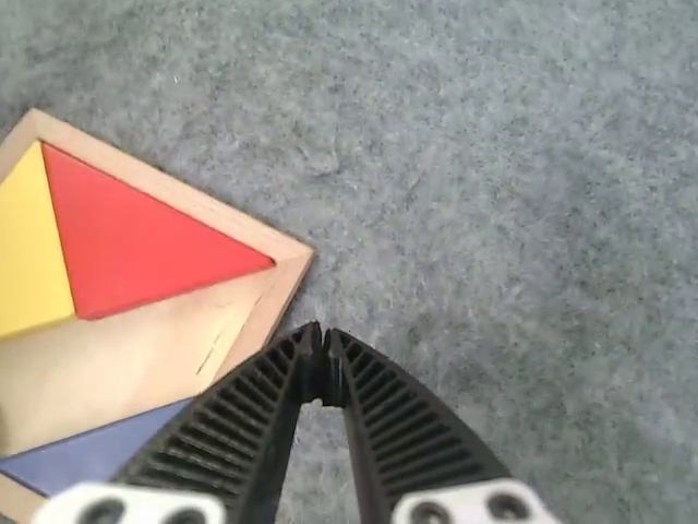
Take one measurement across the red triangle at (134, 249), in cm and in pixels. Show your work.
True size ~ 4.6 cm
Edges: (101, 316), (159, 201)
Apparent size = sqrt((159 - 101)**2 + (316 - 201)**2) = 129 px
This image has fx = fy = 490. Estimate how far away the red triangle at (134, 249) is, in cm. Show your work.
Distance = focal length * true size / apparent size = 490 * 4.6 / 129 = 17.5 cm
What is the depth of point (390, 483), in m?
0.082
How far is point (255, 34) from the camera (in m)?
0.212
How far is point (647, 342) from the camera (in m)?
0.192
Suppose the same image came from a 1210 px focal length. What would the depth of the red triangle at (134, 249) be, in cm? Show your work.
Distance = focal length * true size / apparent size = 1210 * 4.6 / 129 = 43.1 cm
